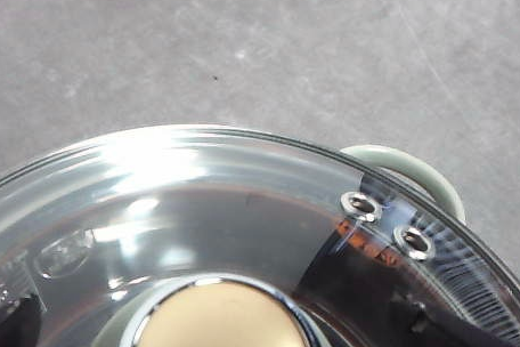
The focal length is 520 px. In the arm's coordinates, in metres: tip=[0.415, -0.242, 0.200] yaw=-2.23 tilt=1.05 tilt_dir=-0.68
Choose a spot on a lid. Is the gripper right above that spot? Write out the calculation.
Lid: pixel (118, 216)
Going straight down, the gripper lands at: (215, 307)
Error right in the picture ~ -0.040 m
Error up in the picture ~ 0.069 m
Picture right, in the arm's axes = (cos(yaw), sin(yaw)) = (cos(-2.23), sin(-2.23)) = (-0.612, -0.790)
Picture up, in the arm's axes = (-sin(yaw), cos(yaw)) = (0.790, -0.612)
Move = error right * picture right + error up * picture up = -0.040 * (-0.612, -0.790) + 0.069 * (0.790, -0.612) = (0.079, -0.011) m
Goal = tip + move = (0.415, -0.242) + (0.079, -0.011) = (0.494, -0.253) m
Distance to move = sqrt(0.079**2 + (-0.011)**2) = 0.080 m
Lined up (within 0.02 m)? 0.080 >= 0.02, so no
